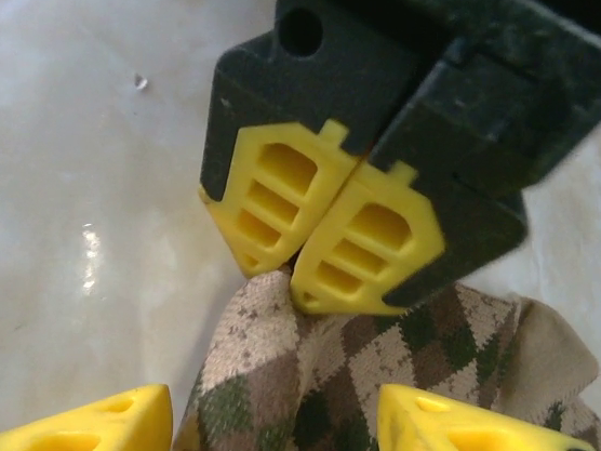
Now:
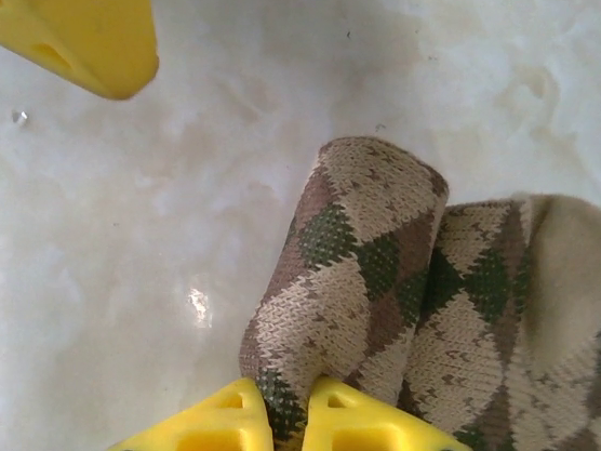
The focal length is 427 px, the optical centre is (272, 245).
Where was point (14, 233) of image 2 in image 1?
[124, 190]
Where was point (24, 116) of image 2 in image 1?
[145, 83]
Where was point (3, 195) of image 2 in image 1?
[118, 152]
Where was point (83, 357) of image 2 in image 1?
[171, 318]
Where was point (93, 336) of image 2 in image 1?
[181, 301]
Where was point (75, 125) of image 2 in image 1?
[187, 105]
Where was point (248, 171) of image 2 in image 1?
hidden
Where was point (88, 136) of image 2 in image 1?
[197, 119]
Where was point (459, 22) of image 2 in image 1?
hidden
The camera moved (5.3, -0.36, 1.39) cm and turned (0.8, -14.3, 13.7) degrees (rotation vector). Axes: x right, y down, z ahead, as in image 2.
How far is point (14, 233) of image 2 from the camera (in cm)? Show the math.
Match in image 1: (124, 190)
Lens distortion: small
With the camera's turn undone = (124, 190) rotated by (-0.8, 14.3, -13.7) degrees = (228, 221)
Shift in x = 228 - 14 = 214 px
Pixels from centre = 228 - 272 = -44 px
Depth = (focal length * move right - pixels from centre * move ahead) / shift = (427 * 5.3 - (-44) * 1.39) / 214 = (2263.1 - (-61.16)) / 214 = 2324.26 / 214 = 10.9 cm
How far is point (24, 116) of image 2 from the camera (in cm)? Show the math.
Match in image 1: (145, 83)
Lens distortion: small
With the camera's turn undone = (145, 83) rotated by (-0.8, 14.3, -13.7) degrees = (223, 118)
Shift in x = 223 - 24 = 199 px
Pixels from centre = 223 - 272 = -49 px
Depth = (focal length * move right - pixels from centre * move ahead) / shift = (427 * 5.3 - (-49) * 1.39) / 199 = (2263.1 - (-68.11)) / 199 = 2331.21 / 199 = 11.7 cm
